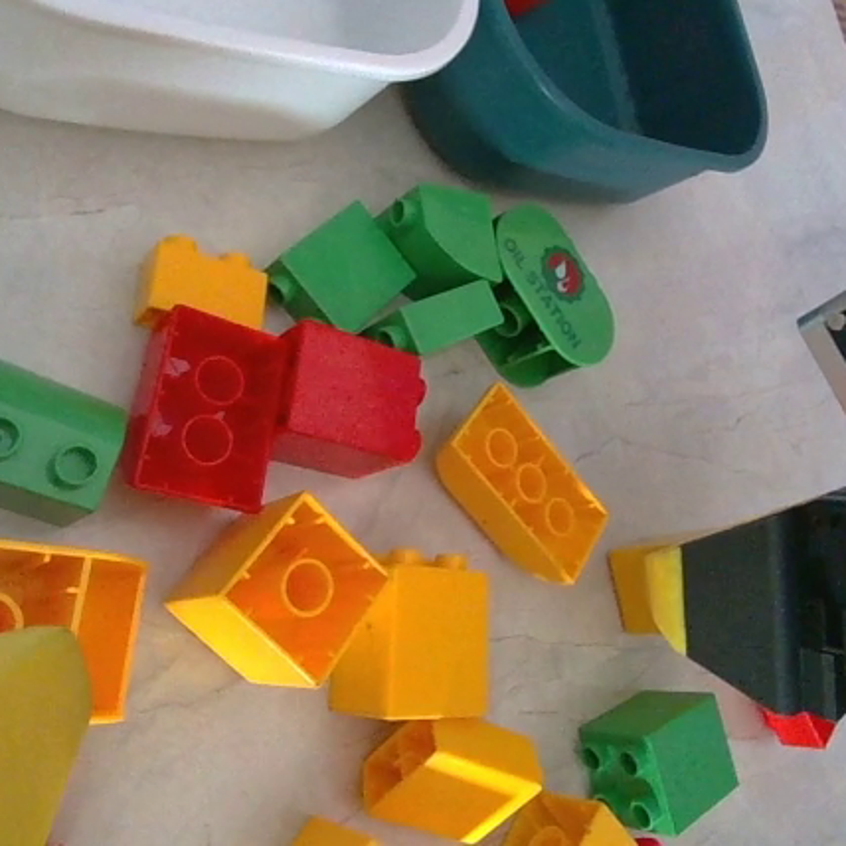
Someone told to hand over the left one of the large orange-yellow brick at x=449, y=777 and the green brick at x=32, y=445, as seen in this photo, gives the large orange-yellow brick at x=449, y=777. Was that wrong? Yes
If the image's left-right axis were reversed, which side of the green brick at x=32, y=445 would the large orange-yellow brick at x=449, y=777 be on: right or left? Left
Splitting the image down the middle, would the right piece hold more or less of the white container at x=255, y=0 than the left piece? Less
